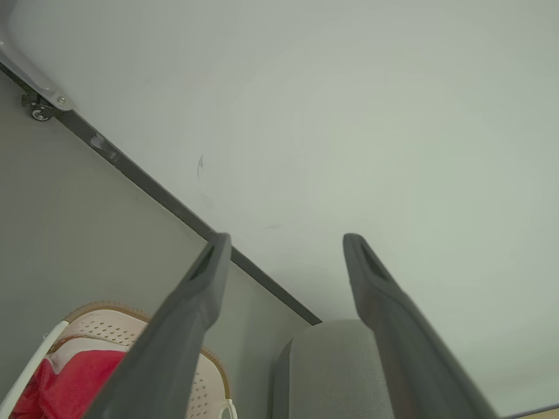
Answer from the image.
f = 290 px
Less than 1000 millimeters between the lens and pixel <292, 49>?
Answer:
Yes.
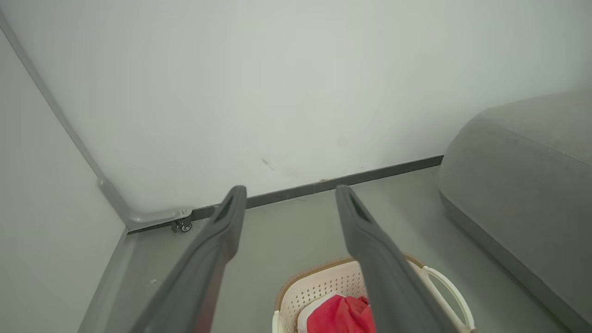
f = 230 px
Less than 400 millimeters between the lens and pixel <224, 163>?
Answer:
No.
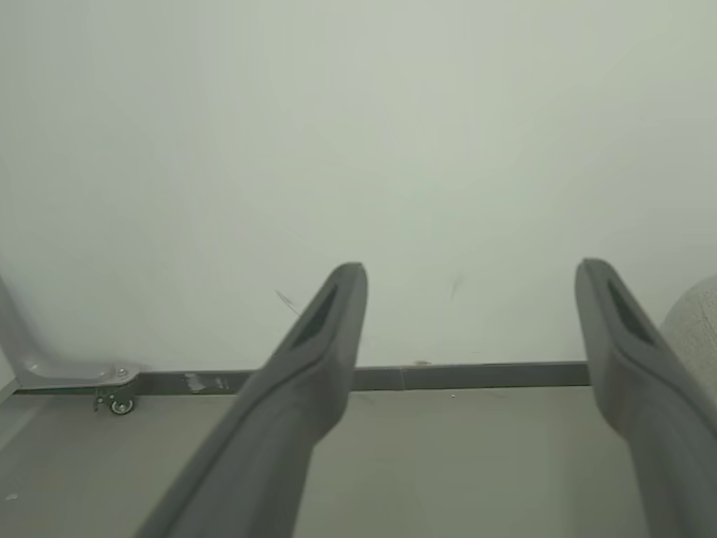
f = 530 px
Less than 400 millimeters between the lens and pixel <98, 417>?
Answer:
No.
